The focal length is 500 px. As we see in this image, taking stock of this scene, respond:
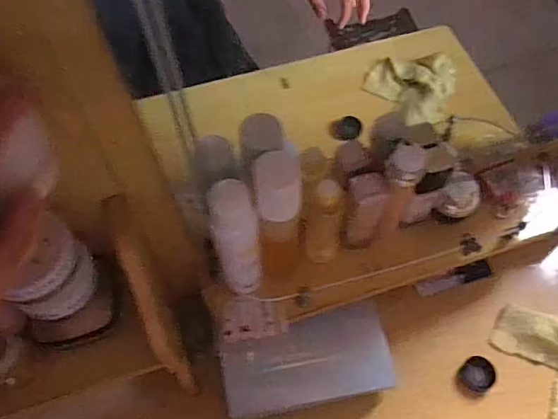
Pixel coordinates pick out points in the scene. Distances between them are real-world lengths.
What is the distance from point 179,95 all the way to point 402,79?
36.4 cm

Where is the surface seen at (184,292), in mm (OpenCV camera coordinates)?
(-114, 101, 606)

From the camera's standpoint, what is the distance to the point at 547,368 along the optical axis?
23.56 inches

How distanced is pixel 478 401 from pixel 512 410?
0.126 feet

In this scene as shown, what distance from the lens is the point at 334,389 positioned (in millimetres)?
579

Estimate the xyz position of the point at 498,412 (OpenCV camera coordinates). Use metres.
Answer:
(0.252, 0.233, 0.573)

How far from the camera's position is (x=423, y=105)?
788mm

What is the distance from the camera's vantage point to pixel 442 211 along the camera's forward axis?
0.56m

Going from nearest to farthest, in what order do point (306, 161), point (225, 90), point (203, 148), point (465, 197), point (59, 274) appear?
point (59, 274)
point (203, 148)
point (306, 161)
point (465, 197)
point (225, 90)

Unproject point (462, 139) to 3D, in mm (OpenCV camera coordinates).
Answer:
(232, -89, 629)

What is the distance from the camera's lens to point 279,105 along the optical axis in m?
0.84

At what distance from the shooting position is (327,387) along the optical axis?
578 millimetres

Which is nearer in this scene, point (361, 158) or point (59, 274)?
point (59, 274)

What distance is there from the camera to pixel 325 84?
848mm

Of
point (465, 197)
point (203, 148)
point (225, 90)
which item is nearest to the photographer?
point (203, 148)

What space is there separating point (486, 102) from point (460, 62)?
87 millimetres

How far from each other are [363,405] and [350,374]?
0.123 feet

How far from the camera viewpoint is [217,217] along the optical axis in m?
0.44

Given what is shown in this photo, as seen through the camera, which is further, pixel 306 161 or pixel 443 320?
pixel 443 320

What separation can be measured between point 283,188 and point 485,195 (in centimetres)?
30.4

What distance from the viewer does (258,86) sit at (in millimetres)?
829

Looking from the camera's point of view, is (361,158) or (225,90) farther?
(225,90)

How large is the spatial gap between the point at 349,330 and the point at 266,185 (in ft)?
0.80
